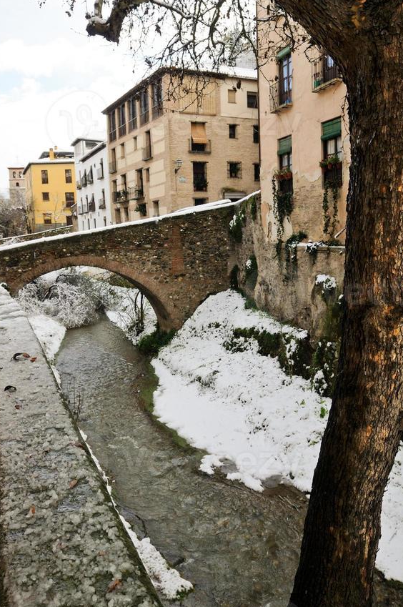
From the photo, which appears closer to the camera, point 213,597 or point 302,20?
point 302,20

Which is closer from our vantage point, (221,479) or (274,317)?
(221,479)

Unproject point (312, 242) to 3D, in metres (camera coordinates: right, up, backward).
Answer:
(2.78, 1.52, -11.53)

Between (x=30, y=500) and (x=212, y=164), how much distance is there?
2422cm

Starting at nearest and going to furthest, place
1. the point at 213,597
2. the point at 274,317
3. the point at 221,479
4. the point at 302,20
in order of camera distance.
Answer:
1. the point at 302,20
2. the point at 213,597
3. the point at 221,479
4. the point at 274,317

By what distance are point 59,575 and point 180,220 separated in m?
15.4

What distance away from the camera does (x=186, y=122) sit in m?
23.5

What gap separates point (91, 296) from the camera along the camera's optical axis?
2242 centimetres

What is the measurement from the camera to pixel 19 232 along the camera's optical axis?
42.7 m

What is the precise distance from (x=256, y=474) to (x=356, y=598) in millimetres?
6284

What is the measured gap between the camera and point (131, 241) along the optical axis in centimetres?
1544

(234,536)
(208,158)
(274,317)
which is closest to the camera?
(234,536)

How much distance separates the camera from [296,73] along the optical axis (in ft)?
40.2

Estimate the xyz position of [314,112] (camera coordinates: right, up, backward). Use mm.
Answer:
(2869, 4863, -11755)

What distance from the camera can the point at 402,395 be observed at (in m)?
2.53

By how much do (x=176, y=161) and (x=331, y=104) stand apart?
1351cm

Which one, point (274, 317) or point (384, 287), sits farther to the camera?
point (274, 317)

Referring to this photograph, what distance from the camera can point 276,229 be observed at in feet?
44.5

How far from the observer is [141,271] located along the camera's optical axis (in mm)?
15766

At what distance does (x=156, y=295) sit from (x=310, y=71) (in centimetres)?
839

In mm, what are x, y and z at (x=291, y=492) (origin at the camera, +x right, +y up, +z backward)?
(1592, -3319, -8143)

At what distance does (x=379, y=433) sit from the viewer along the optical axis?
2.53 m

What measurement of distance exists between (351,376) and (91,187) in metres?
35.5
